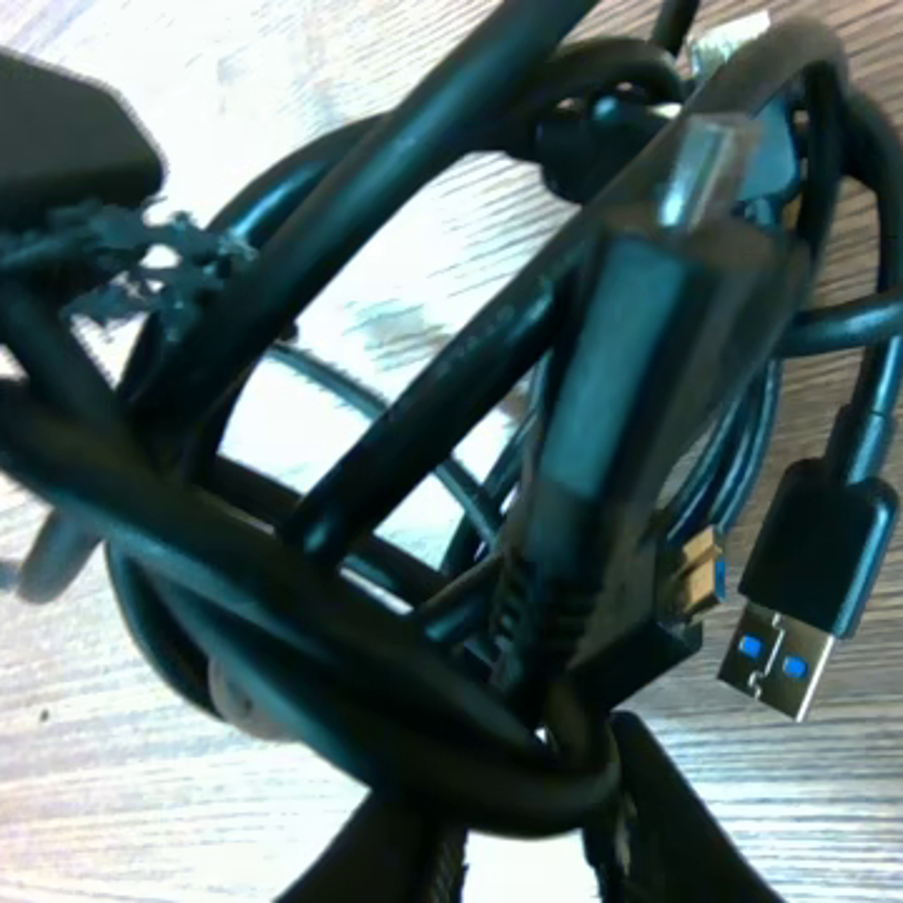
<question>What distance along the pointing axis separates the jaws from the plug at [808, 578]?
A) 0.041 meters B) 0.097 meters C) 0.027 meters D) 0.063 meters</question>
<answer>C</answer>
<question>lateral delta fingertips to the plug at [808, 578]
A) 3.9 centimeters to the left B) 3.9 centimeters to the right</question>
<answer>B</answer>
